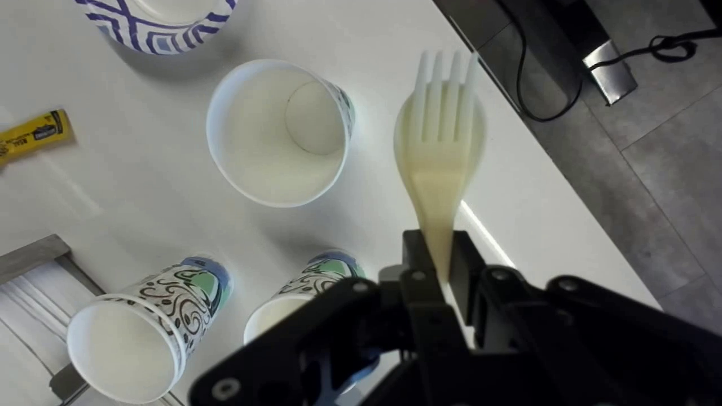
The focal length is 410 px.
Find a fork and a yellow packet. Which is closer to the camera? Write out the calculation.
Fork: pixel (437, 136), depth: about 17.0 cm
Yellow packet: pixel (46, 130), depth: about 38.7 cm
Depths: 17.0 < 38.7
Answer: fork
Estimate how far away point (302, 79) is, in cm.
33.9
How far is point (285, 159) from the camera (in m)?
0.326
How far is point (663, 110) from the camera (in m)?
1.091
